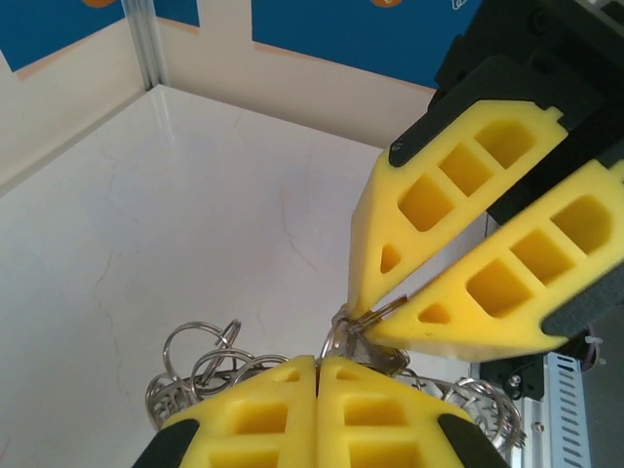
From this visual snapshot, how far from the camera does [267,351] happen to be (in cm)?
45.1

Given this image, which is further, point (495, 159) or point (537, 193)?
point (537, 193)

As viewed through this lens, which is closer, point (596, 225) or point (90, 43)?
point (596, 225)

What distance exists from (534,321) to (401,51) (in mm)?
635

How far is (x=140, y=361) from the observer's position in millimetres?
430

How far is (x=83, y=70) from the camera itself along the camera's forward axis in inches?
26.74

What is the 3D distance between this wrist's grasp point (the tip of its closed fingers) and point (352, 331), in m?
0.014

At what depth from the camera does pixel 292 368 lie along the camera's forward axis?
0.272ft

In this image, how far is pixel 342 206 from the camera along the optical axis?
0.622 metres

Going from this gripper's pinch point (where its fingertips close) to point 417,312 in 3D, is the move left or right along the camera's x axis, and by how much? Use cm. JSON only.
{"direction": "right", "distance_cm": 2.2}

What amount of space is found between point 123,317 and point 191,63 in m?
0.559

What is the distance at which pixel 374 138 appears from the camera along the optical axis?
2.466ft

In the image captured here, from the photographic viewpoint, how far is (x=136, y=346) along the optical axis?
44.0 cm

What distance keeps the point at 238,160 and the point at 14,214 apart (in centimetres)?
34.3

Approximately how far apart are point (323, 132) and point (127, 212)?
0.386 metres

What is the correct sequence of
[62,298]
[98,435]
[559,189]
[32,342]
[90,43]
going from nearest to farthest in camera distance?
[559,189]
[98,435]
[32,342]
[62,298]
[90,43]

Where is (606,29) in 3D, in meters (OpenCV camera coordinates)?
(0.069, -0.048, 0.090)

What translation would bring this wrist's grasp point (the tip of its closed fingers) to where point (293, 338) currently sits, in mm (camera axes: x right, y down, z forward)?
(-24, 93, 370)

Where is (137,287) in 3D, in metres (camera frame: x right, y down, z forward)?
(-0.225, 0.069, 0.493)

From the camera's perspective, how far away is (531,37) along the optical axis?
0.098 meters

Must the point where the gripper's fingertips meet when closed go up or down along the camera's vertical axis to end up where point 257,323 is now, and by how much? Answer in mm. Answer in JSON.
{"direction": "down", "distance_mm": 76}

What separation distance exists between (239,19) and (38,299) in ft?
1.831

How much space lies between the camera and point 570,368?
0.468m

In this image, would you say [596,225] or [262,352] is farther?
[262,352]

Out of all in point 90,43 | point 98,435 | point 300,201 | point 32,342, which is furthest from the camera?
point 90,43

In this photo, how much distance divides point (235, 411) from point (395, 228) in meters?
0.052

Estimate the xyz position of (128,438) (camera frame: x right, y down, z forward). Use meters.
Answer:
(-0.184, 0.204, 0.379)
